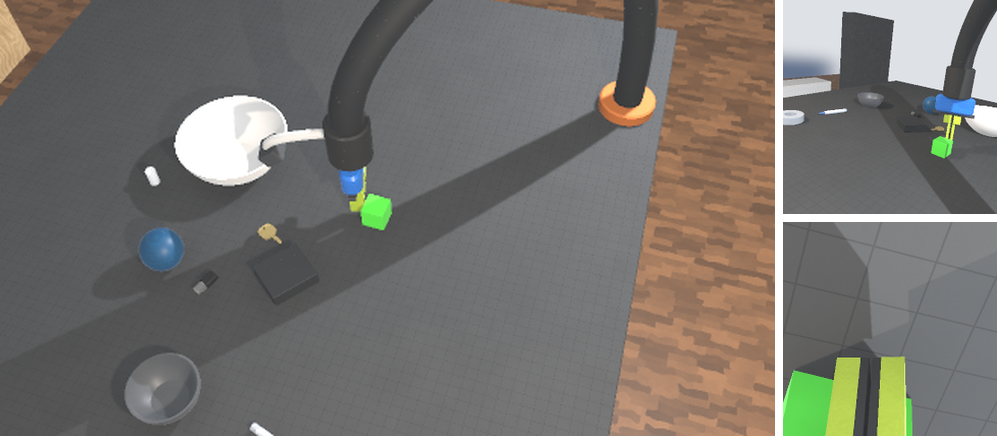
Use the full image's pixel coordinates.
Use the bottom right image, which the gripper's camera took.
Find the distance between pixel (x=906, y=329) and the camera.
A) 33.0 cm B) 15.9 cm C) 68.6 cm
B)
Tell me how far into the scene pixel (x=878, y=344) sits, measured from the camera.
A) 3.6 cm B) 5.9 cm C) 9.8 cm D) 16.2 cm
D)
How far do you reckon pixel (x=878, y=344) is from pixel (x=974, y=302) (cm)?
2.9 cm
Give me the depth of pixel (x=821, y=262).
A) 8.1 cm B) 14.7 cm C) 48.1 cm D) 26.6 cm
B)
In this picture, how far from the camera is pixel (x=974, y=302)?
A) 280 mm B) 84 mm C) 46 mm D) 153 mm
D)
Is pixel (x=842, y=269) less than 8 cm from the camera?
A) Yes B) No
B)
